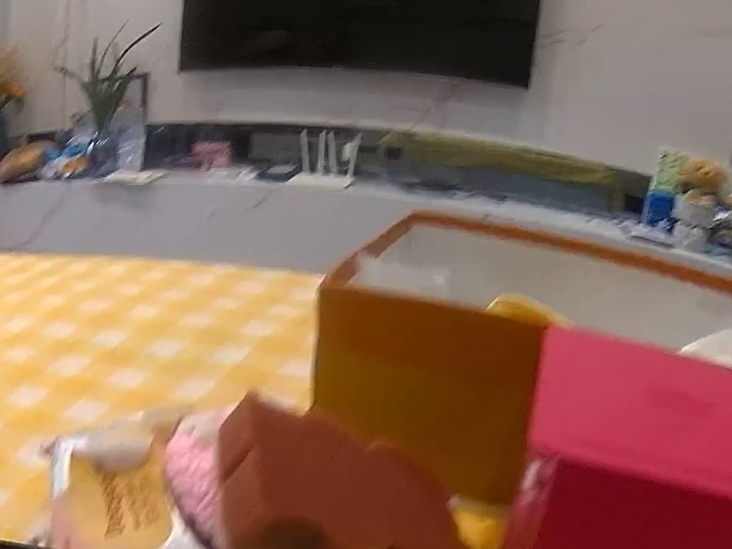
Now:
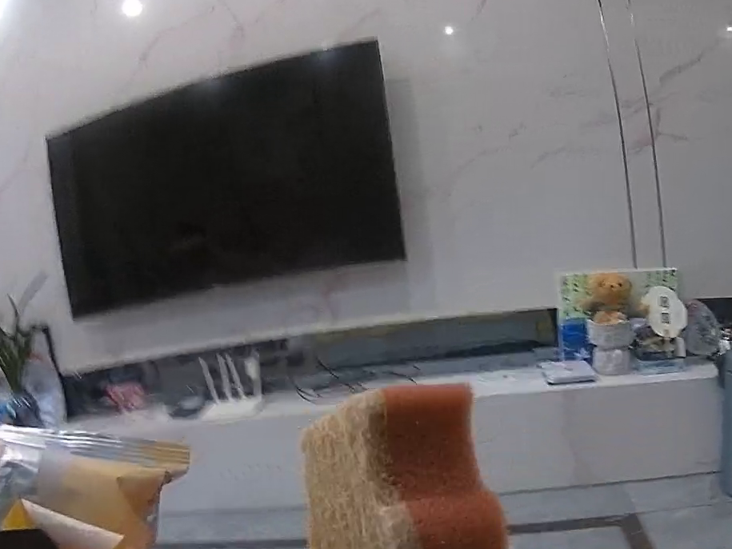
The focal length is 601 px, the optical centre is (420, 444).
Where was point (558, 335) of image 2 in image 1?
[645, 200]
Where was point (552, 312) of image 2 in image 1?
[646, 178]
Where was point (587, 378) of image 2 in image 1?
[665, 243]
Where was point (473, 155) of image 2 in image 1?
[612, 20]
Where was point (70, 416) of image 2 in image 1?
[148, 164]
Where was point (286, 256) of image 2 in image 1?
[413, 55]
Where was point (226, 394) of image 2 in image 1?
[318, 169]
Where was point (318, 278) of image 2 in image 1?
[435, 85]
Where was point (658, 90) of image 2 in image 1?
out of view
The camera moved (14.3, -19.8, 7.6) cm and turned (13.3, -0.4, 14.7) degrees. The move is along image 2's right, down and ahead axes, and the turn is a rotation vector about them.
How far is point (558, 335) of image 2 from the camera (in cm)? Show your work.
Same point in image 1: (645, 200)
Lens distortion: too large to triangulate
Depth by eye ≈ 187.2 cm
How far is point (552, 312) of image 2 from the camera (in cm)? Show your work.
Same point in image 1: (646, 178)
Lens distortion: too large to triangulate
Depth by eye ≈ 184.7 cm
